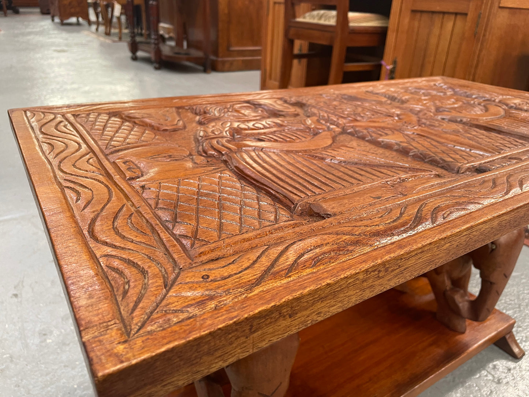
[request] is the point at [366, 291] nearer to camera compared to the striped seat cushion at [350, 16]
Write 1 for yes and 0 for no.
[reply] 1
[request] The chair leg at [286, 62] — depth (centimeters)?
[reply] 238.2 cm
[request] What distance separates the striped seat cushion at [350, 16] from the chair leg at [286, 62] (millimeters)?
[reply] 321 mm
